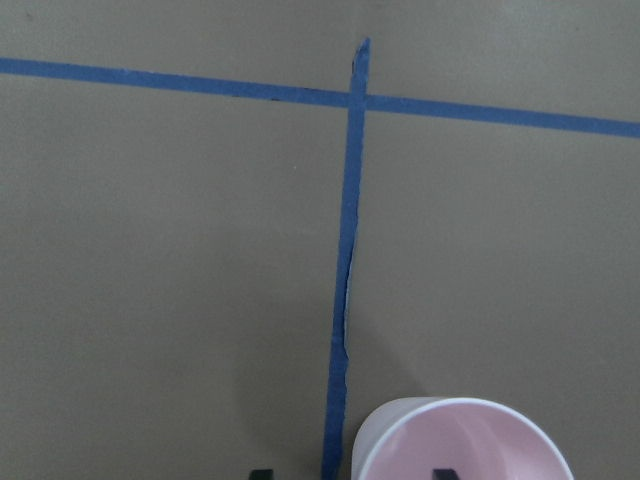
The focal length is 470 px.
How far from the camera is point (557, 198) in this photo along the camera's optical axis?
263mm

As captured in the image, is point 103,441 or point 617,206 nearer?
point 103,441

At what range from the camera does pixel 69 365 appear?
0.766ft

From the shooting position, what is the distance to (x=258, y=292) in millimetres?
245

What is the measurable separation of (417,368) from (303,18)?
0.209 metres

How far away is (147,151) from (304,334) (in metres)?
0.131

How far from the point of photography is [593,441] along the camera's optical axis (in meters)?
0.241

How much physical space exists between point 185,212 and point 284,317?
77mm

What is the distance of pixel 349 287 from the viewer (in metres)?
0.249

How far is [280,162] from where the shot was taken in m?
0.258

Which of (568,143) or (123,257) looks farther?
(568,143)

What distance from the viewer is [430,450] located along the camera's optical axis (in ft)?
0.784

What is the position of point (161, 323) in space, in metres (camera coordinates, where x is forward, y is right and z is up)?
(0.240, -0.082, -0.042)

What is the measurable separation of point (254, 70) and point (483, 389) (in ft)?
0.707

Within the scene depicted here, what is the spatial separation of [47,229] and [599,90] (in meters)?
0.323

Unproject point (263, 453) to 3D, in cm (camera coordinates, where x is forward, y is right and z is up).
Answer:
(23.2, -2.8, -10.5)

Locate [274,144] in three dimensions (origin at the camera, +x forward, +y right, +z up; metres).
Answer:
(0.259, -0.026, 0.055)

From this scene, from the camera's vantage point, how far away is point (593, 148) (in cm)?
26.9

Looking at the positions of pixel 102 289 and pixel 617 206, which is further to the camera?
pixel 617 206

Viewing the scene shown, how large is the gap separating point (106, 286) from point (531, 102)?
0.259 meters

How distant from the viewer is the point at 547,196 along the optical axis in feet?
0.862
